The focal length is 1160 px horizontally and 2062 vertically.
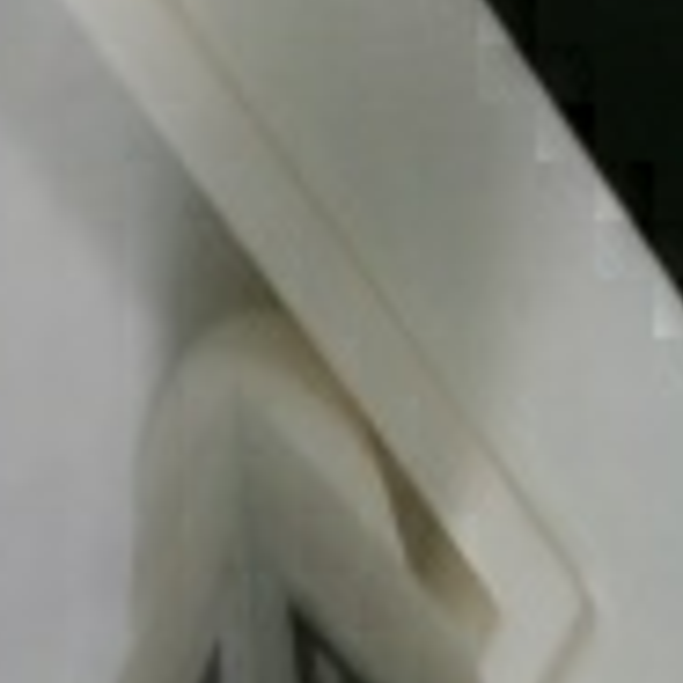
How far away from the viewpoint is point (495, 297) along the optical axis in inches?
5.05

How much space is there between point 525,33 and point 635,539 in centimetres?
4.1

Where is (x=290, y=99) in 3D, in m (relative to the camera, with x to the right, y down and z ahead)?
(-0.005, -0.014, 0.122)

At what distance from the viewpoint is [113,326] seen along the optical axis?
0.489 ft

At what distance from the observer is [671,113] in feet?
0.51

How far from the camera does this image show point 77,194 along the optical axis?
146 millimetres

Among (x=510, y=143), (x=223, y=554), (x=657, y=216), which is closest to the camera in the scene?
(x=223, y=554)

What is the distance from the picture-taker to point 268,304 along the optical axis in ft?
0.49

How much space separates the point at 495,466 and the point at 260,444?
29 millimetres

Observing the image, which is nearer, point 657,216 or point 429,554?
point 429,554

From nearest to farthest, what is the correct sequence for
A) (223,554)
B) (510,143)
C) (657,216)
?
(223,554) < (510,143) < (657,216)

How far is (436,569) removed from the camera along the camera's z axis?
136 millimetres

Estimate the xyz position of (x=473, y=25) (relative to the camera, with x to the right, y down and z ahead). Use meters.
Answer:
(0.014, -0.019, 0.124)

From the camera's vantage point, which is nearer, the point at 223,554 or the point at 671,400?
the point at 223,554

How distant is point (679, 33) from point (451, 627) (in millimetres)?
60

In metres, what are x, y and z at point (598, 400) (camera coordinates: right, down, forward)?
(0.028, 0.004, 0.132)

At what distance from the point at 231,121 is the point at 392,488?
0.03 meters

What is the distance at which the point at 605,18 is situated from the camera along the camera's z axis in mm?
154

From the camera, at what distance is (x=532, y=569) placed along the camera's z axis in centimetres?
13.3

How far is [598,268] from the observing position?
12.9 centimetres

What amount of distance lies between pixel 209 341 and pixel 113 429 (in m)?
0.01
